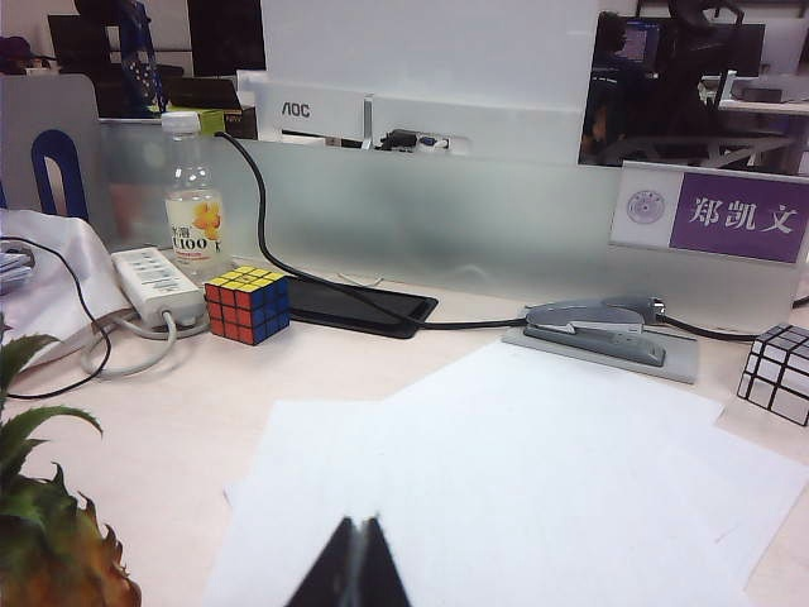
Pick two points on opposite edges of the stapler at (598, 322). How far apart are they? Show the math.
Actual size ≈ 5.2 cm
Edge pixels: (592, 350), (604, 299)
Apparent size = sqrt((604 - 592)^2 + (350 - 299)^2) = 52 px
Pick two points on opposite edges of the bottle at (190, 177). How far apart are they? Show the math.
Actual size ≈ 19.8 cm
Edge pixels: (183, 111), (203, 282)
Apparent size = sqrt((203 - 183)^2 + (282 - 111)^2) = 172 px
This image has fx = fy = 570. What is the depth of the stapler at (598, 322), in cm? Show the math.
Depth = focal length * actual size / apparent size = 570 * 5.2 / 52 = 57.0 cm
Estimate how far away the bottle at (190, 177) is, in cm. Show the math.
Depth = focal length * actual size / apparent size = 570 * 19.8 / 172 = 65.6 cm
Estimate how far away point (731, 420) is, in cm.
47.5
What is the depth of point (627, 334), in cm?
56.8
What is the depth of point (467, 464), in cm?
41.7
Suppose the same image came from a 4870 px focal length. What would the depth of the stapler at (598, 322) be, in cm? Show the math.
Depth = focal length * actual size / apparent size = 4870 * 5.2 / 52 = 487.0 cm
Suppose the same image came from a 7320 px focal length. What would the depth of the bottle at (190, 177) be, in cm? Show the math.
Depth = focal length * actual size / apparent size = 7320 * 19.8 / 172 = 842.7 cm
